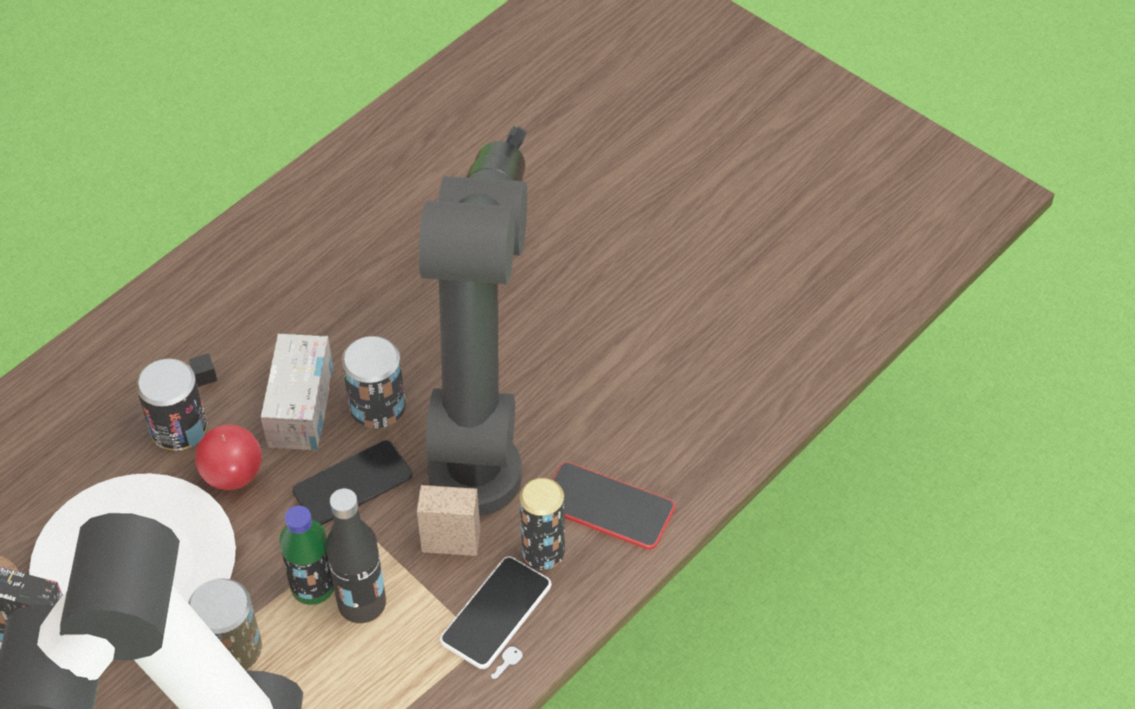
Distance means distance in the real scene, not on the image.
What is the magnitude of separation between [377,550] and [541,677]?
0.821 feet

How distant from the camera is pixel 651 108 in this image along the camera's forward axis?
2.918 m

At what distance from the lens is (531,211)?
279.8cm

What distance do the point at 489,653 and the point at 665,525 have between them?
283 millimetres

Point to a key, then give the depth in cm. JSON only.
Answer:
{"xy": [508, 660], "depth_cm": 236.2}

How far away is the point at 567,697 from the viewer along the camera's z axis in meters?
3.290

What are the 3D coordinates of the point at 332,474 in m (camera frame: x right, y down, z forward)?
(-0.302, 0.154, 2.520)

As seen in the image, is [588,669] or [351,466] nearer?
[351,466]

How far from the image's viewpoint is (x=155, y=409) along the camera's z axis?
2.475m

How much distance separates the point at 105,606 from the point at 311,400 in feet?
2.227

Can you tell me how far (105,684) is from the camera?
235.1 centimetres

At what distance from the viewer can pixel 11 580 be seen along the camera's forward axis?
7.282ft

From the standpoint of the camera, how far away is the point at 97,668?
193.1 cm

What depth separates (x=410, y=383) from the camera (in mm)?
2617

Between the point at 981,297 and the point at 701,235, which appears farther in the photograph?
the point at 981,297

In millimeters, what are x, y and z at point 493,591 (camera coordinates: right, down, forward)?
(-91, 291, 2414)

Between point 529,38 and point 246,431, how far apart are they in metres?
0.850
